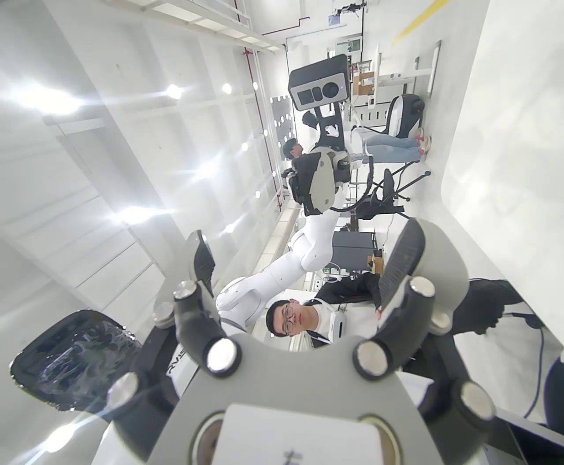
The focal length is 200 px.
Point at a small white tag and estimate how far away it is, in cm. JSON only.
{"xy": [255, 435], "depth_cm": 4.5}
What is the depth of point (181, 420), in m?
0.05
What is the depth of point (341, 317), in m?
1.10
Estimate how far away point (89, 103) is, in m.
2.81
